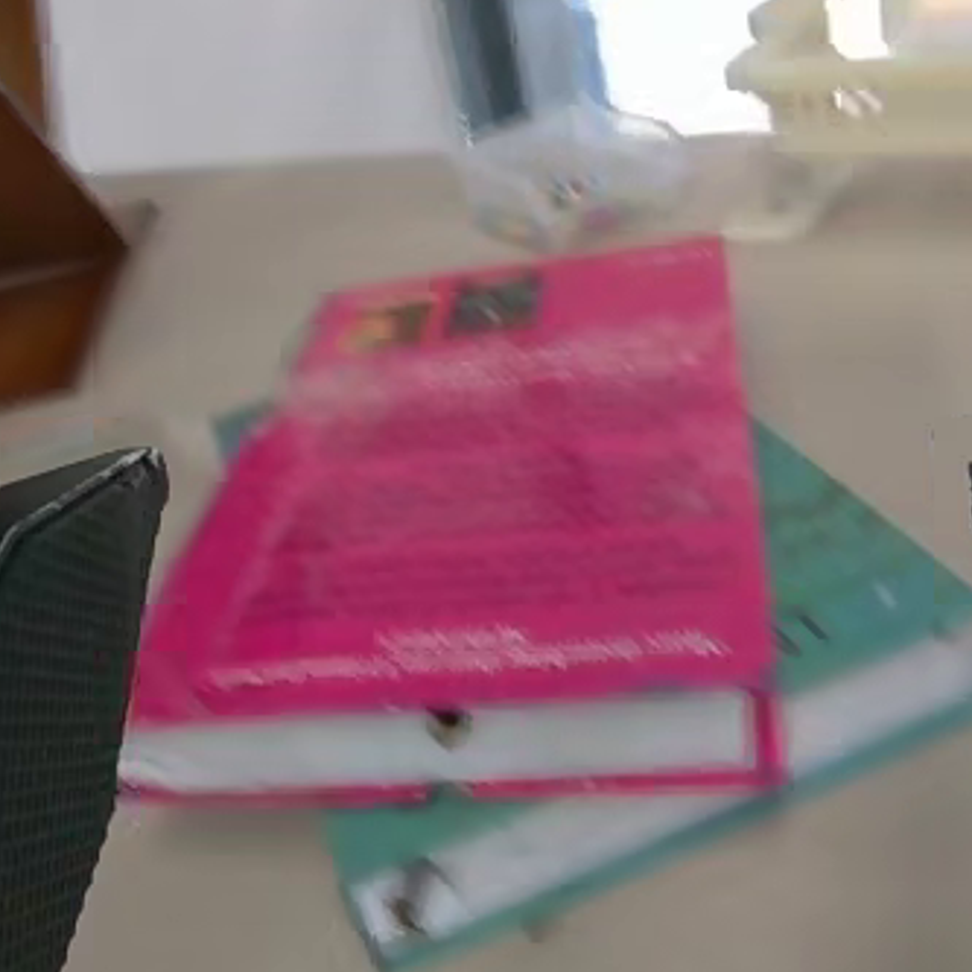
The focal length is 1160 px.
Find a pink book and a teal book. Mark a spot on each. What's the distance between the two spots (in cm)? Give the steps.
Pink book: at (477, 561), depth ≈ 27.6 cm
Teal book: at (880, 626), depth ≈ 27.5 cm
Offset in the image plane ≈ 9.8 cm
Depth offset = 27.6 - 27.5 = 0.1 cm
Distance = √(offset in the image plane² + depth offset²) = √(9.8² + 0.1²) = 9.8 cm
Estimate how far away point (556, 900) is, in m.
0.253
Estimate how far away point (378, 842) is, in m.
0.272
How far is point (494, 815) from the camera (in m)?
0.276
